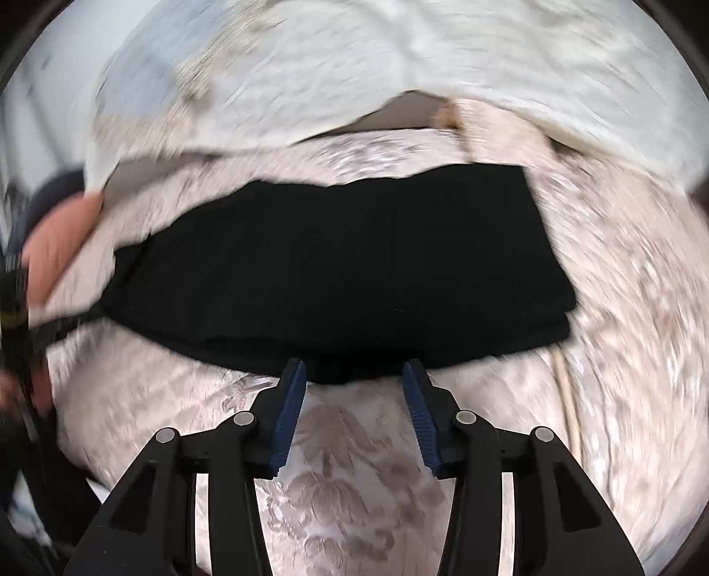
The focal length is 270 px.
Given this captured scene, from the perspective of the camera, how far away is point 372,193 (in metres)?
0.246

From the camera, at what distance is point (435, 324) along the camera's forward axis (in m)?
0.161

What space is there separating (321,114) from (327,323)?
39.2cm

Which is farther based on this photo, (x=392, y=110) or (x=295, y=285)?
(x=392, y=110)

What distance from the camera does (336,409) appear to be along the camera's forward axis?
151 mm

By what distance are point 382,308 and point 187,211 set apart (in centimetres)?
32.7

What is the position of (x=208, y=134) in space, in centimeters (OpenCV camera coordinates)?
(-31.8, -35.6, 46.1)

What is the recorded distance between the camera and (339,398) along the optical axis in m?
0.154

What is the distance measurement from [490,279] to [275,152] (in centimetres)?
42.8

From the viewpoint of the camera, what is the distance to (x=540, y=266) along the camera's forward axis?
15.7 centimetres

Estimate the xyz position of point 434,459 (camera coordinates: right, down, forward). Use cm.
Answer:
(2.4, 4.8, 6.8)

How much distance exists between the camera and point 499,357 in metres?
0.148

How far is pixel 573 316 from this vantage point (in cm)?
14.6

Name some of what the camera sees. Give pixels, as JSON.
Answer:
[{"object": "pink bedspread", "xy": [621, 310]}, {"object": "bed", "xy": [443, 58]}]

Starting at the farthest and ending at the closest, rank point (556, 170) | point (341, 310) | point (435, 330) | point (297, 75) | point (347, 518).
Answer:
1. point (297, 75)
2. point (556, 170)
3. point (341, 310)
4. point (435, 330)
5. point (347, 518)

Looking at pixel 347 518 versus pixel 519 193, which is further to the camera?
pixel 519 193

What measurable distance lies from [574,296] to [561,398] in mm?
68

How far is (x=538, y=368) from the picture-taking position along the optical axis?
13.7 cm
